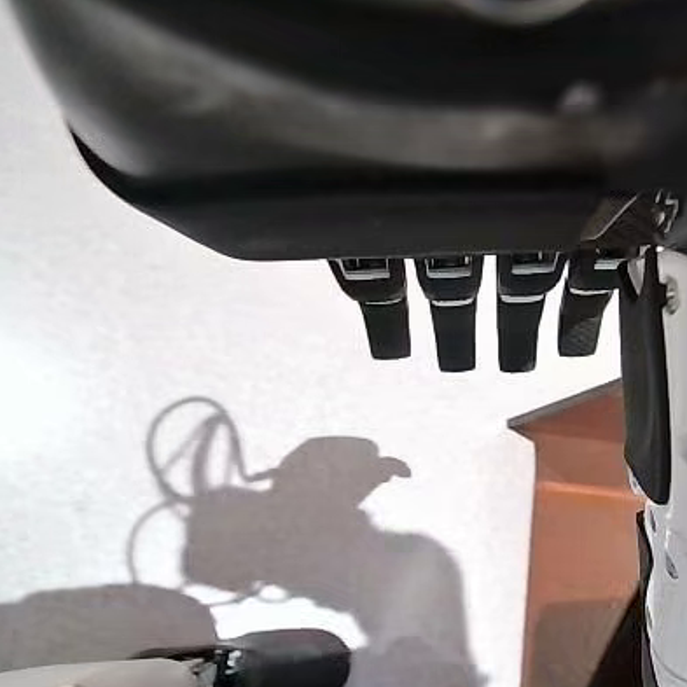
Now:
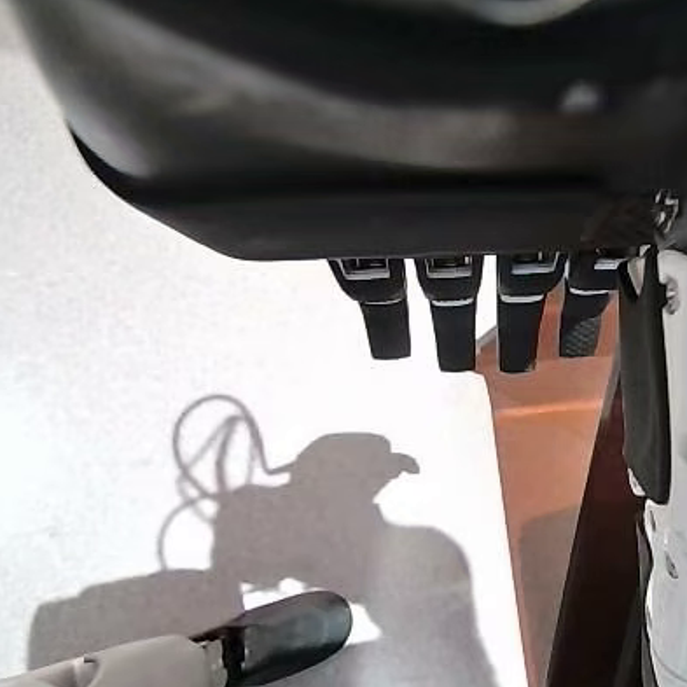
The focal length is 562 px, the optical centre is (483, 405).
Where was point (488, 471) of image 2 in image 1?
[518, 541]
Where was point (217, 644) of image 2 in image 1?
[211, 667]
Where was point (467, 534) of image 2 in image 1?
[484, 602]
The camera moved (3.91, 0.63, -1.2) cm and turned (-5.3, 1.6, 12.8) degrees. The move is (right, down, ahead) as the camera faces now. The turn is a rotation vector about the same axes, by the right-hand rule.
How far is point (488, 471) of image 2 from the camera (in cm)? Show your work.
Same point in image 1: (518, 541)
Lens distortion: small
With the camera's turn undone = (518, 541) rotated by (5.3, -1.6, -12.8) degrees = (525, 478)
Parallax in x = 525 - 488 = 37 px
Pixels from centre = 525 - 483 = 42 px
Depth = (focal length × move right - pixels from centre × move ahead) / parallax = (562 × 3.91 - 42 × (-1.2)) / 37 = (2197.42 - (-50.4)) / 37 = 2247.82 / 37 = 60.8 cm
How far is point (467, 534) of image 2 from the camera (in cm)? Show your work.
Same point in image 1: (484, 602)
Lens distortion: small
With the camera's turn undone = (484, 602) rotated by (5.3, -1.6, -12.8) degrees = (505, 542)
Parallax in x = 505 - 467 = 38 px
Pixels from centre = 505 - 483 = 22 px
Depth = (focal length × move right - pixels from centre × move ahead) / parallax = (562 × 3.91 - 22 × (-1.2)) / 38 = (2197.42 - (-26.4)) / 38 = 2223.82 / 38 = 58.5 cm
